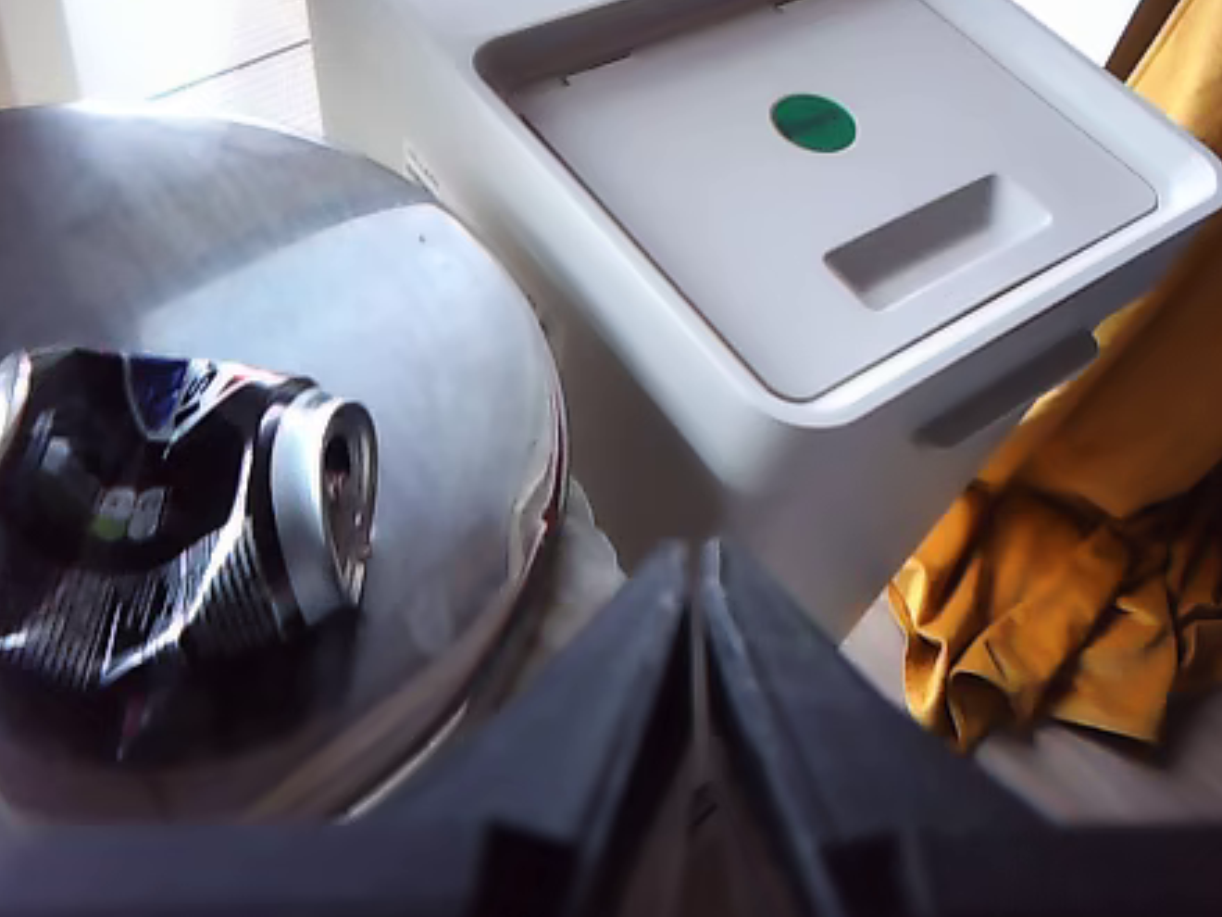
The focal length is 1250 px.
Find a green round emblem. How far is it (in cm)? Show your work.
Pixel: (809, 120)
Edge pixels: (773, 122), (854, 122)
Size in the image = 854 - 773 = 81 px
Actual size ≈ 3.5 cm
Depth = focal length × actual size / size in the image = 1250 × 3.5 / 81 = 54.0 cm
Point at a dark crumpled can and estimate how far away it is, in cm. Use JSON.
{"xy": [134, 515], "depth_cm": 33.0}
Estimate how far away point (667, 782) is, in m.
0.109
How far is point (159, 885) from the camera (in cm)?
5.6
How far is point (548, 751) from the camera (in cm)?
8.8
